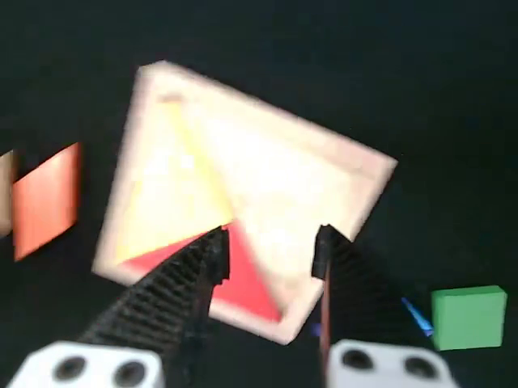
Range to the red triangle at x=243, y=277? In centimetres, please. Number only. 20.6
What's the distance between the yellow triangle at x=171, y=195 and the square wooden tray at x=291, y=186? In centimetres, please. Number only. 6.3
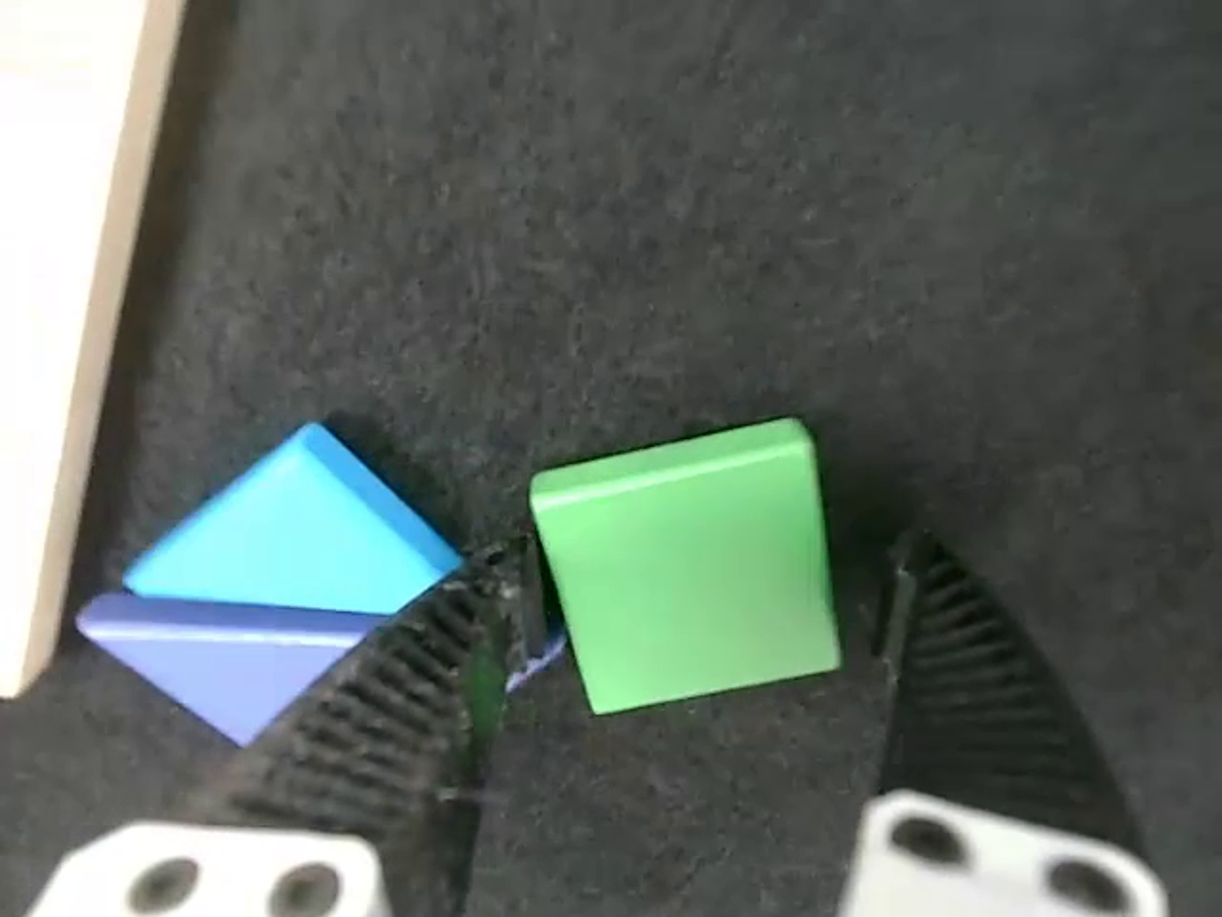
Range to the dark blue triangle at x=218, y=648? In centimetres, please. Number only. 11.4
What's the distance between the dark blue triangle at x=218, y=648 and the green square at x=690, y=564? In centimetres, please. Number only. 6.2
